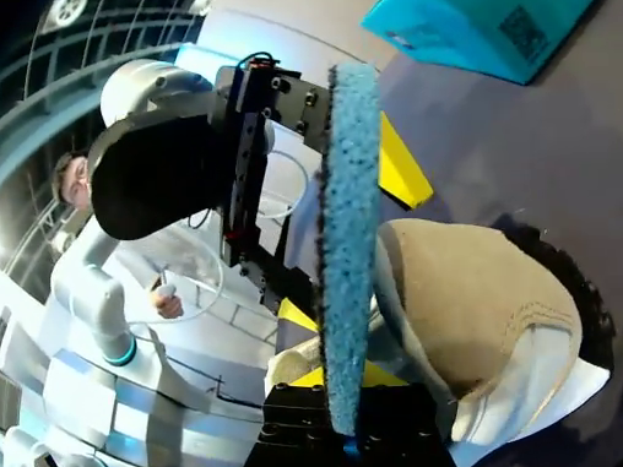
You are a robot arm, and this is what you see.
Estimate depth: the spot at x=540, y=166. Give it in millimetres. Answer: I'd estimate 124 mm.
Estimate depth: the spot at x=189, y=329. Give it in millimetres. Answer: I'd estimate 2017 mm.
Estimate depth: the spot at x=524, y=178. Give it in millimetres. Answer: I'd estimate 136 mm.
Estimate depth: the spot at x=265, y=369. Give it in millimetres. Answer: I'd estimate 2144 mm.
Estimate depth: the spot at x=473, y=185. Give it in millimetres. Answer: I'd estimate 185 mm.
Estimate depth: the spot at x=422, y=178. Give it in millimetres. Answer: I'd estimate 85 mm.
